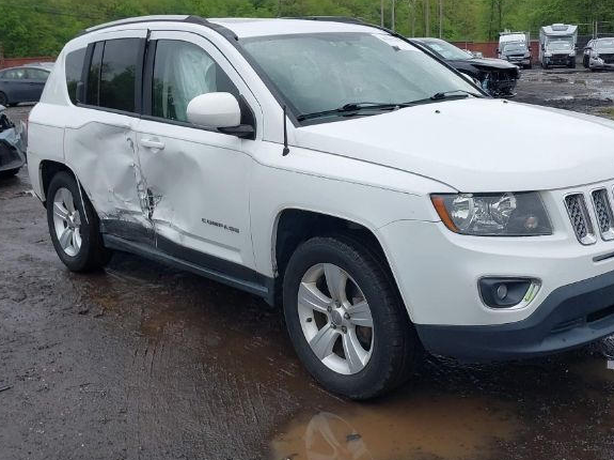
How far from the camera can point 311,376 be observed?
13.0 feet

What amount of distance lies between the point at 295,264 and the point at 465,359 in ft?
3.21

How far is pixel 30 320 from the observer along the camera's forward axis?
5.02m

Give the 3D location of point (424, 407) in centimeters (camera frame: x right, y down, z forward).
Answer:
(58, 88, 364)

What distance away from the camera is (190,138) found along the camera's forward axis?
4301 mm

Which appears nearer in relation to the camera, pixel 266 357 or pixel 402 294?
pixel 402 294

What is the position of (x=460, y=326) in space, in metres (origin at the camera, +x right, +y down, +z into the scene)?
(0.66, 0.42, 3.15)

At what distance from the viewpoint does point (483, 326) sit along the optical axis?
3123mm

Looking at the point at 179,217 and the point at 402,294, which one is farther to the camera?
the point at 179,217

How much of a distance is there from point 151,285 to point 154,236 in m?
0.98

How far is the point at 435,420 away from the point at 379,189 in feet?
3.80

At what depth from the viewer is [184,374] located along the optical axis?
162 inches

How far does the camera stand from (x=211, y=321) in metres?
4.87

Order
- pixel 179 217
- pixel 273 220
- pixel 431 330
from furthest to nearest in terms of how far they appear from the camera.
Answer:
1. pixel 179 217
2. pixel 273 220
3. pixel 431 330

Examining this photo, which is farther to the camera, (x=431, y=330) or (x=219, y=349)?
(x=219, y=349)

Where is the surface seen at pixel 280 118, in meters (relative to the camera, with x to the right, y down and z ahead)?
(-0.14, -0.59, 3.81)

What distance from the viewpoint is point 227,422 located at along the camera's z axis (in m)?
3.58

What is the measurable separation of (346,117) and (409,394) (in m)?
1.49

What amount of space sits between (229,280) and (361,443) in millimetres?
1351

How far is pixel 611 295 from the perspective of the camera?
323 centimetres

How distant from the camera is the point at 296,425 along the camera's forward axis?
11.5 feet

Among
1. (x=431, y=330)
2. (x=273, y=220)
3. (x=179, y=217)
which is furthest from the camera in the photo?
(x=179, y=217)

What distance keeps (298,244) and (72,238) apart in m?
2.70
